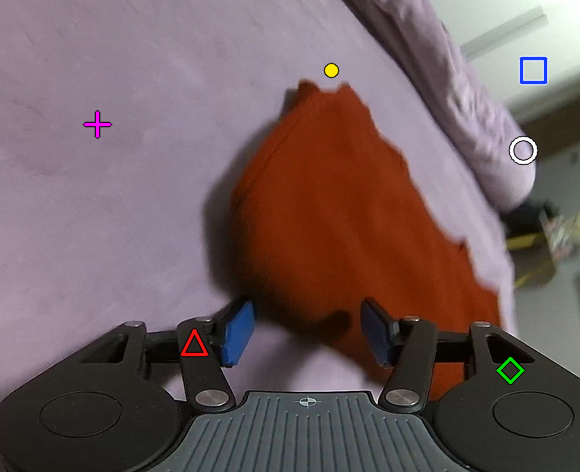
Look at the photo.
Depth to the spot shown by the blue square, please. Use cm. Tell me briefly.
It's about 150.4 cm away.

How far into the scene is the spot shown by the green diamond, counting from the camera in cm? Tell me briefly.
The spot shown by the green diamond sits about 6.1 cm away.

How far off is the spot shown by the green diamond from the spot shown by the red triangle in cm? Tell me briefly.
About 8.6 cm.

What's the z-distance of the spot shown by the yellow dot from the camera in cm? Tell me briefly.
It's 35.4 cm away.

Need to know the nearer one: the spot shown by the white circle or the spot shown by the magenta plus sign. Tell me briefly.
The spot shown by the magenta plus sign, I think.

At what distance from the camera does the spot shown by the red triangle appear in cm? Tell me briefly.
8.8 cm from the camera.

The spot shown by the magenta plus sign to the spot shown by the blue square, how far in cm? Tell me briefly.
Straight line: 243.9 cm.

